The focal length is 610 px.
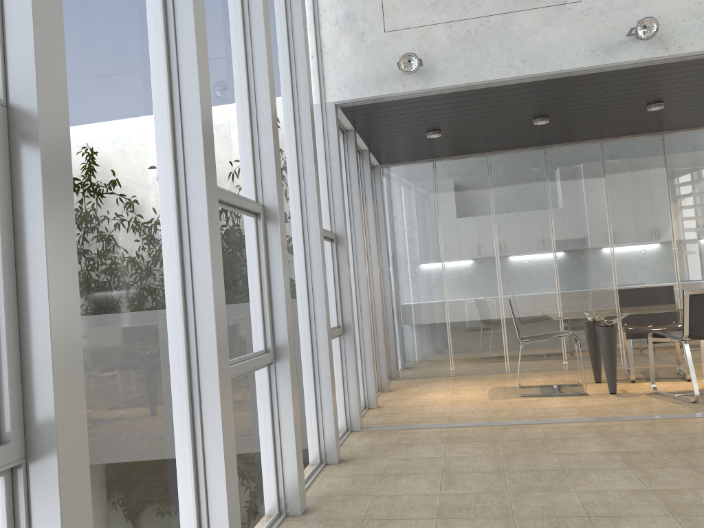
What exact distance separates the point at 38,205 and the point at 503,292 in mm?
6598

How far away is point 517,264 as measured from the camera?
741 centimetres

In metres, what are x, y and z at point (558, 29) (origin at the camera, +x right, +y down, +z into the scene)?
(1.60, -1.82, 4.73)

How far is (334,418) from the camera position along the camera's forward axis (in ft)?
13.2

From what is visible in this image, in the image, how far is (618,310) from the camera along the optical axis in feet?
19.4

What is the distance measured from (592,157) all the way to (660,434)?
13.5ft

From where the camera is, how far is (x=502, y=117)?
19.4 ft

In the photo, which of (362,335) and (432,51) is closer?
(432,51)

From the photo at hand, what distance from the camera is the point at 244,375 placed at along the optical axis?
2.81 metres

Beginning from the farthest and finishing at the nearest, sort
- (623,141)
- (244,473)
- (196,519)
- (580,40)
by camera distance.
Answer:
1. (623,141)
2. (580,40)
3. (244,473)
4. (196,519)

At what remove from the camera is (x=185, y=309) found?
2277 mm

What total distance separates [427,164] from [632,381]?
3.41 metres

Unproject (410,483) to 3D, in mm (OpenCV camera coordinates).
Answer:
(336, 1256, 3486)

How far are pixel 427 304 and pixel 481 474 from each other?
161 inches

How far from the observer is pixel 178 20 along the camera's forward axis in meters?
2.33

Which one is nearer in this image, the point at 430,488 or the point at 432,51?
the point at 430,488

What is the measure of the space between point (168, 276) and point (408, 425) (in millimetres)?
3242

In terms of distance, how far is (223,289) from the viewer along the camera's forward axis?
93.1 inches

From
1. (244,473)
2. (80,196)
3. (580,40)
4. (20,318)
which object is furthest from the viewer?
(580,40)

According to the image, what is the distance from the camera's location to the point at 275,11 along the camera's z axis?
3.91 metres

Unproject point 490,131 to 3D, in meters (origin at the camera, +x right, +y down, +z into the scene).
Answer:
(1.46, -1.40, 6.44)

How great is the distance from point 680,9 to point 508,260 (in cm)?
346
